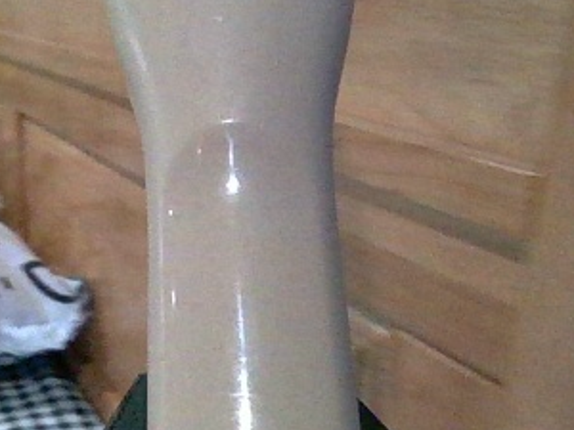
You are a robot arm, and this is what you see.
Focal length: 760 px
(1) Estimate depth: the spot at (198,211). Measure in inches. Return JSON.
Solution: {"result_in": 3.5}
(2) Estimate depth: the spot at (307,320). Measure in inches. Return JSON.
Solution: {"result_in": 3.3}
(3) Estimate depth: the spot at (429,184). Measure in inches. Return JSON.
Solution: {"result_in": 13.9}
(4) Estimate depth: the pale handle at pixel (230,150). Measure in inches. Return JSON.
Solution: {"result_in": 3.6}
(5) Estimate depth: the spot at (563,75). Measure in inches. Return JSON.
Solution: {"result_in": 11.7}
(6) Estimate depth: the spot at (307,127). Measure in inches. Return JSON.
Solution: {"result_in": 3.8}
